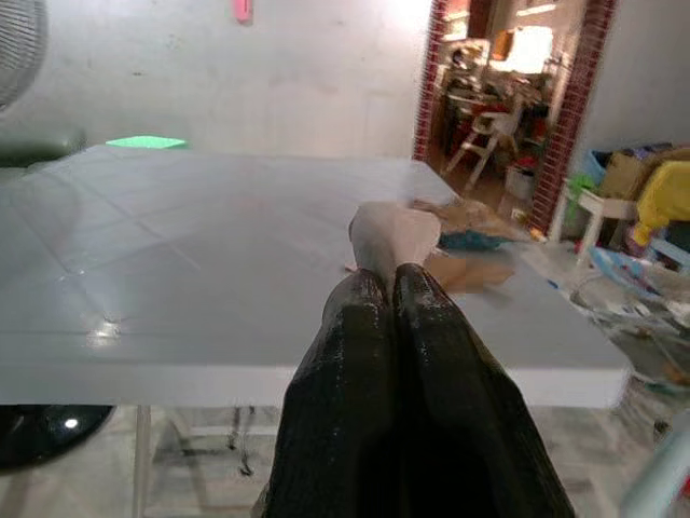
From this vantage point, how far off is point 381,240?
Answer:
Somewhere near 10.5 cm.
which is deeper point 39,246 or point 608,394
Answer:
The farther one is point 39,246.
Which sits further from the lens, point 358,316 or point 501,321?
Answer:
The more distant is point 501,321.
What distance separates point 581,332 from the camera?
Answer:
The camera is 41.7 cm from point 581,332.
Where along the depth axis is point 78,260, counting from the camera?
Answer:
Roughly 47.0 cm.
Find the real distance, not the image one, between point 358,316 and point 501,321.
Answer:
Around 38.4 cm, point to point.
